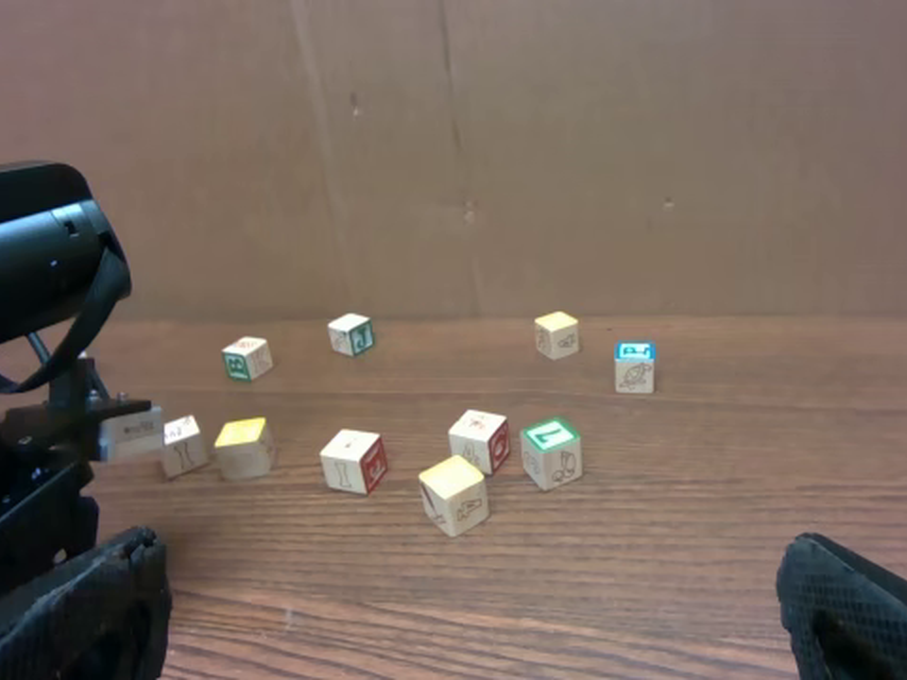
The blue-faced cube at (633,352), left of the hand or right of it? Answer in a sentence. In this image, the blue-faced cube at (633,352) sits on the gripper's right.
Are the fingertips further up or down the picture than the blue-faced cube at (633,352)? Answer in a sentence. In the picture, the fingertips appear further down.
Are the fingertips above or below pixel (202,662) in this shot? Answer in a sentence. In the shot, the fingertips are above pixel (202,662).
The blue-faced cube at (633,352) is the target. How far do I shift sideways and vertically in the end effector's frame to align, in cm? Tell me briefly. Shift 11.2 cm right and 13.8 cm down.
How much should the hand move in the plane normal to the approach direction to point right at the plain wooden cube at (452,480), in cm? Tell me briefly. You'd move 2.2 cm left and 15.7 cm down.
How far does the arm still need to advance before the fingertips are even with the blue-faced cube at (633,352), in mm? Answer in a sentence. The forward distance from the fingertips along the gripper's pointing direction to the blue-faced cube at (633,352) is 361 mm.
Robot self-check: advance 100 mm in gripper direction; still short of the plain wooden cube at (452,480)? Yes
